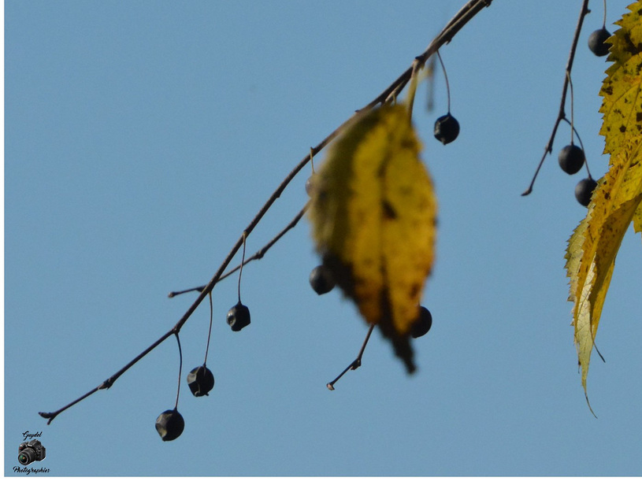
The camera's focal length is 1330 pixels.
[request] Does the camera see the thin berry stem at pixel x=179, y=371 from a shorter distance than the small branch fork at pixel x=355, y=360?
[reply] no
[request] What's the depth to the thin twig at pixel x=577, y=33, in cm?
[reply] 34.6
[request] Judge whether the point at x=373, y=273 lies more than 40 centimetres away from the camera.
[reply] no
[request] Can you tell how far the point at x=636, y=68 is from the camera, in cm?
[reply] 34.6
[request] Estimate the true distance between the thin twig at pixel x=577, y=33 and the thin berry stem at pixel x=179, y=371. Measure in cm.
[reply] 19.8
